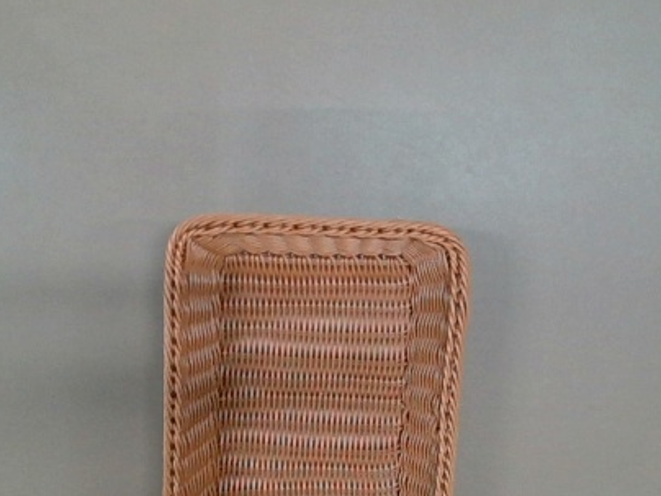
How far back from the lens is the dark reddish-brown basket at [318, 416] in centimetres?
56.6

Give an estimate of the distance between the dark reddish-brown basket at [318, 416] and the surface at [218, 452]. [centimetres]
9.8

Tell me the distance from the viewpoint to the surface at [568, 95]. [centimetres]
55.2

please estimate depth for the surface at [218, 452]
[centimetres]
56.9

